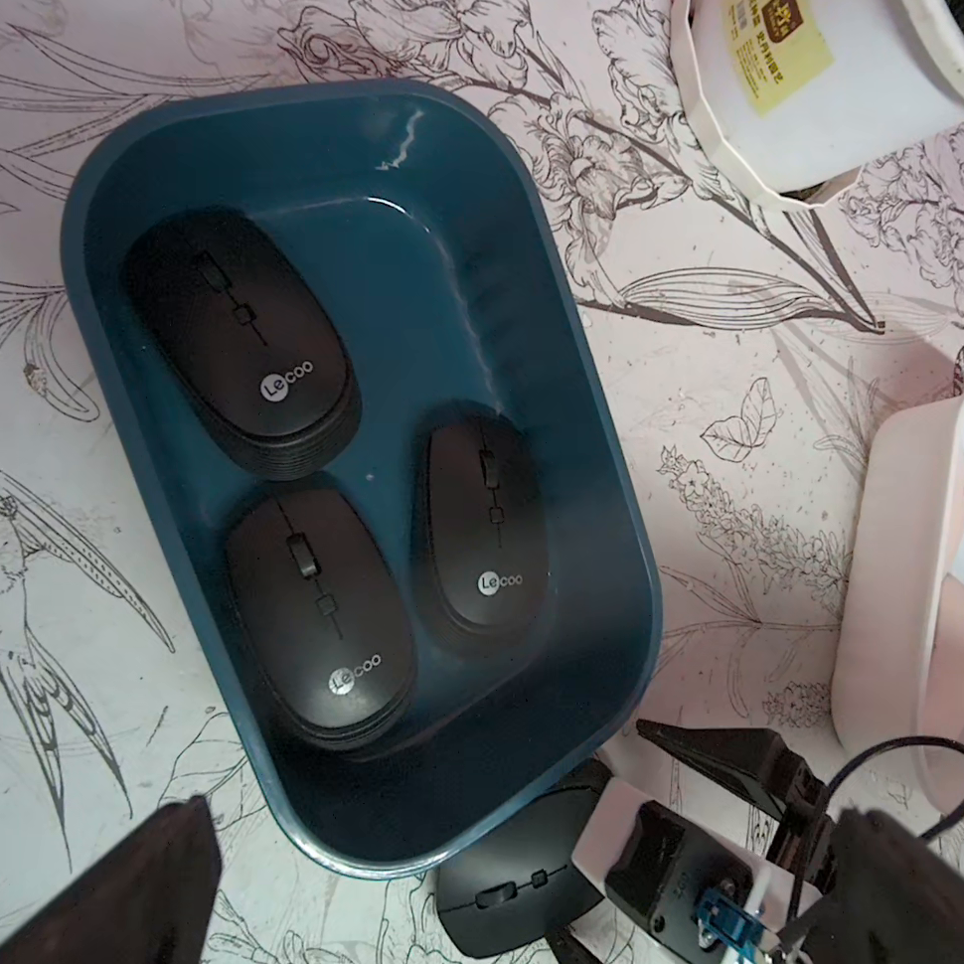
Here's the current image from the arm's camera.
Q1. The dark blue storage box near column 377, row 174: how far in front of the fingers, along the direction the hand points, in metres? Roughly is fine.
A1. I'd say 0.25 m.

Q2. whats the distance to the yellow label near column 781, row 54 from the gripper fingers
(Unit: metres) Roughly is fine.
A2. Around 0.37 m to the yellow label near column 781, row 54.

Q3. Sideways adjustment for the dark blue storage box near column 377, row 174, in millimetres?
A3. 65 mm left or so.

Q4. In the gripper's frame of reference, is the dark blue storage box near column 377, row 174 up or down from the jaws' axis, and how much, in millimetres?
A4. Shift 64 mm up.

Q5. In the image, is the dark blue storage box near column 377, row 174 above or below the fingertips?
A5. The dark blue storage box near column 377, row 174 appears above the fingertips in the image.

